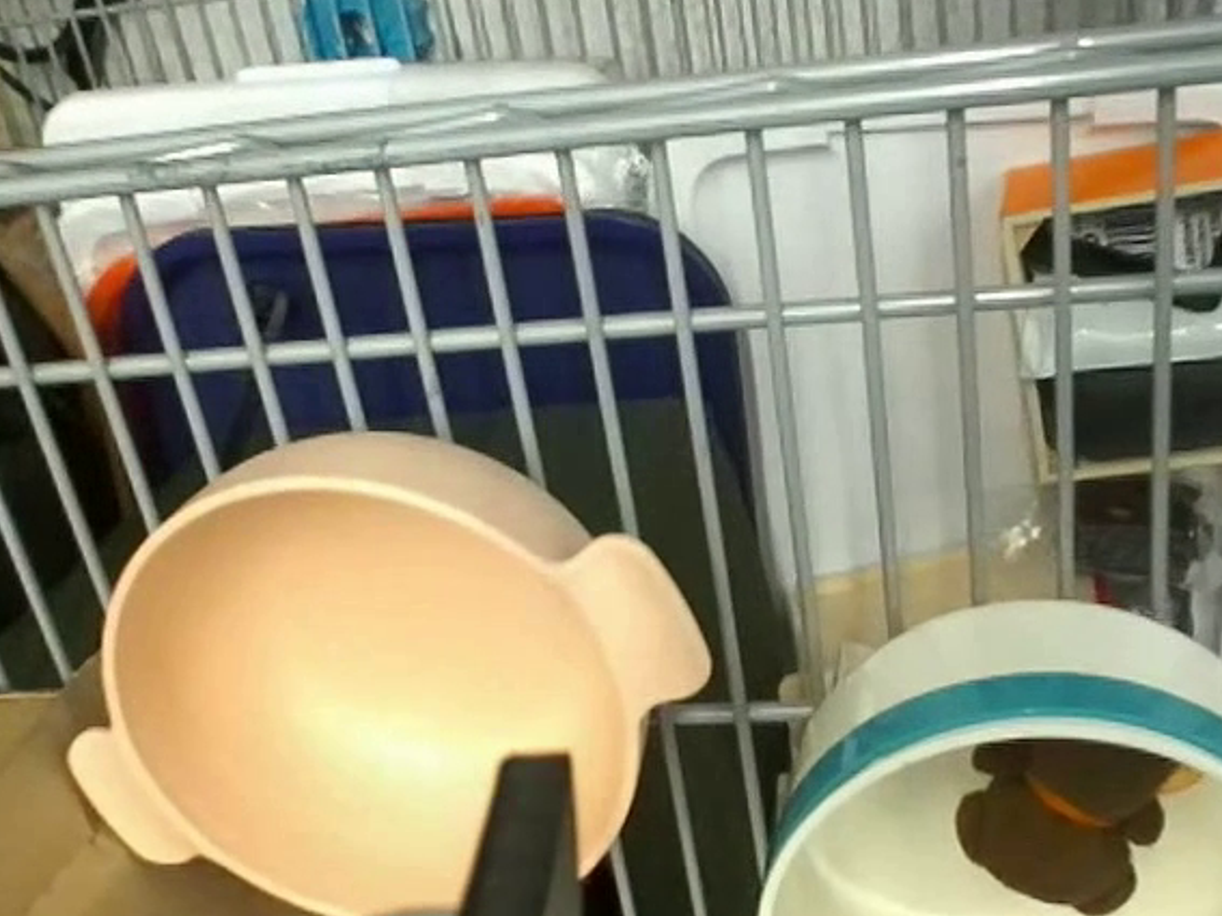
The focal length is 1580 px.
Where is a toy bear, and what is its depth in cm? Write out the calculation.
Pixel: (1052, 828)
Opposite edges: (975, 789), (1149, 844)
Span in pixels = √((1149 - 975)² + (844 - 789)²) = 182 px
Real span ≈ 4.2 cm
Depth = focal length × real span / span in pixels = 1580 × 4.2 / 182 = 36.5 cm
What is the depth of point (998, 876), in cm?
36.3
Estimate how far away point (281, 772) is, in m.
0.379
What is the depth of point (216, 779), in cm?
36.7
